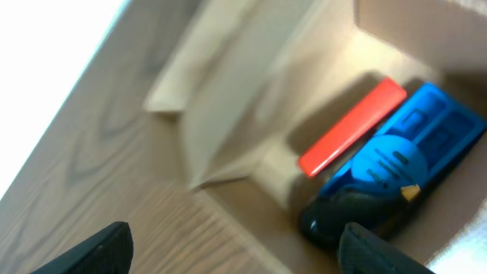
[request] Would the gripper still be short of the box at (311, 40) after advancing 30 cm in the direction it points?
[reply] no
[request] Which side would I find the blue package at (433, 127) on relative to my fingers, left or right?
[reply] right
[request] Exercise: find the lateral displacement from the fingertips to the red marker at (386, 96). (Unit: cm)
[reply] right by 11.9 cm
[request] What move in the plane perpendicular to the gripper's axis makes the tool tip face the box head-on in cm?
[reply] right by 5.8 cm and up by 4.7 cm
[request] Robot self-check: advance 9 cm in gripper direction; still short of the blue package?
[reply] yes
[request] How far is the red marker in front of your fingers, counting only the direction they point in cm?
[reply] 13.5 cm
